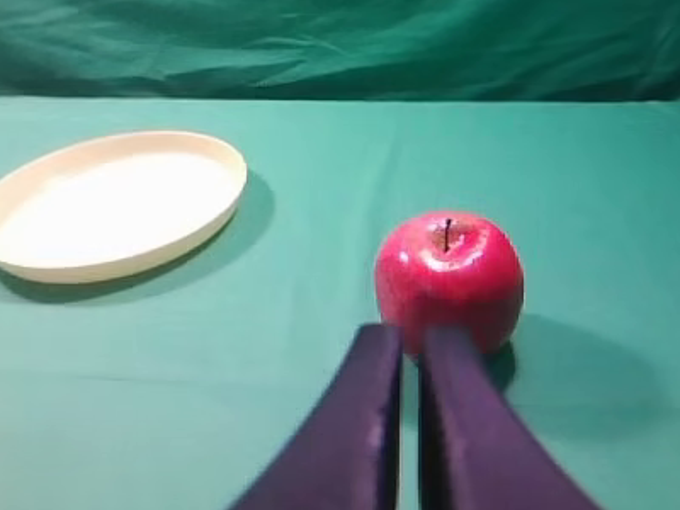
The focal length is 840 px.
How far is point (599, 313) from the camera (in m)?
0.476
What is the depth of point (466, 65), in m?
0.756
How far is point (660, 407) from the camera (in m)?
0.414
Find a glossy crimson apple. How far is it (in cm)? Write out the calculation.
Pixel: (451, 277)
Edges: (374, 284), (524, 280)
Size in pixels = √((524 − 374)² + (284 − 280)²) = 150 px
Real size ≈ 7.7 cm
Depth = focal length × real size / size in pixels = 840 × 7.7 / 150 = 43.1 cm
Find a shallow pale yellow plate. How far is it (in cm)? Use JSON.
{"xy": [109, 204], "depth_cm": 61.8}
